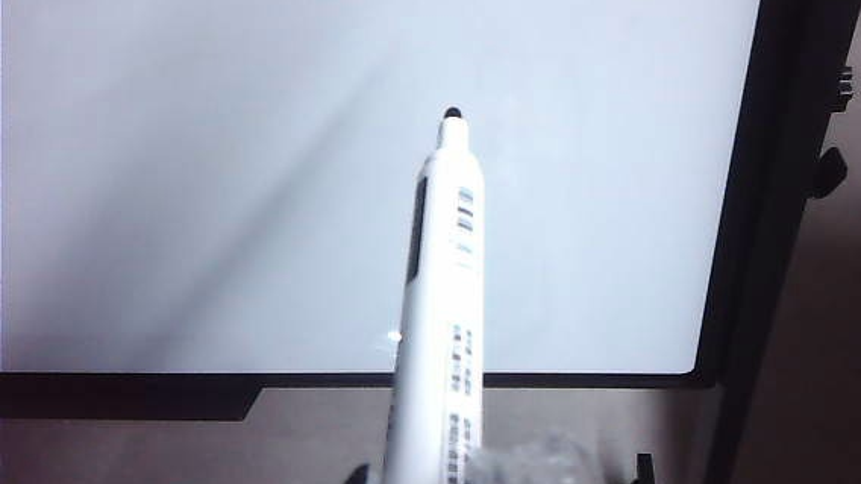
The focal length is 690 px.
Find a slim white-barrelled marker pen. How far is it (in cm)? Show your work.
Position in the image: (444, 333)
Edge pixels: (400, 339), (482, 352)
Apparent size = √((482 - 400)² + (352 - 339)²) = 83 px
True size ≈ 1.4 cm
Depth = focal length · true size / apparent size = 690 · 1.4 / 83 = 11.6 cm
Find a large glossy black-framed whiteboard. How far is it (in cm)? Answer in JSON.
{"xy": [303, 73], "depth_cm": 33.9}
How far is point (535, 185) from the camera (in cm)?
37.8
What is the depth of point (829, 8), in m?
0.283
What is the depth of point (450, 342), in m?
0.114
